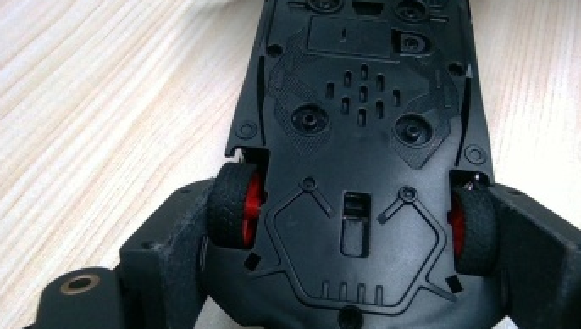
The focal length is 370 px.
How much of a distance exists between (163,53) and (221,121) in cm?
4.9

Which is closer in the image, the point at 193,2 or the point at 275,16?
the point at 275,16

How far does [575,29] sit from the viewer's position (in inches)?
5.80

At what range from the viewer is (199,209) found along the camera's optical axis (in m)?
0.077

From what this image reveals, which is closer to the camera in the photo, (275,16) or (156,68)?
(275,16)

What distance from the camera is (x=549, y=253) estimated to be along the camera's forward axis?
2.41 inches

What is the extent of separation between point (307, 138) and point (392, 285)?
0.123ft

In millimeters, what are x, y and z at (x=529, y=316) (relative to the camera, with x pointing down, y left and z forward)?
(29, -46, 66)

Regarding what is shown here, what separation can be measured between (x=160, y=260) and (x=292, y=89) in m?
0.051

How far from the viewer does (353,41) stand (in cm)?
9.7

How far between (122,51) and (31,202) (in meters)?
0.075

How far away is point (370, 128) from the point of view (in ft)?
0.284

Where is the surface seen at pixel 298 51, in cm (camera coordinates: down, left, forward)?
(-2.9, -0.2, 9.7)

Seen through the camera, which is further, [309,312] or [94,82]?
[94,82]

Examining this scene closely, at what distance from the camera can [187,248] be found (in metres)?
0.071

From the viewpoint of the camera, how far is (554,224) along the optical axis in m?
0.064

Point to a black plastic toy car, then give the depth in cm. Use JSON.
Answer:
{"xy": [359, 119], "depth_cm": 8.9}

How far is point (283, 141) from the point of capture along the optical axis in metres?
0.086
